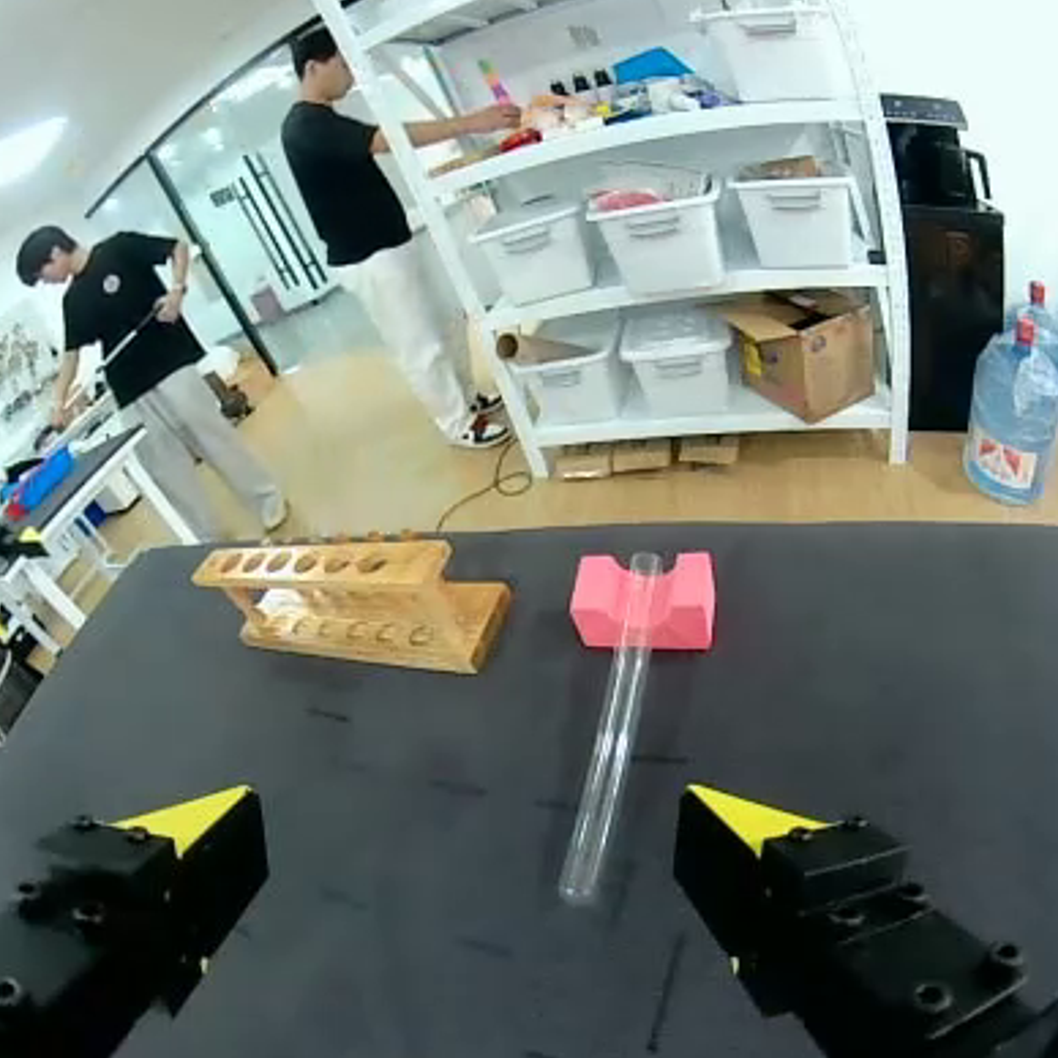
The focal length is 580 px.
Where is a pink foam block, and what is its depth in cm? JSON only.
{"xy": [680, 601], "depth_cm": 29.9}
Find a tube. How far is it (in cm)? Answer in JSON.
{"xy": [603, 792], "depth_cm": 27.3}
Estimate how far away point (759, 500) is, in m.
1.427
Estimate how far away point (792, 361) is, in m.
1.223
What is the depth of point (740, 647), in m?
0.310
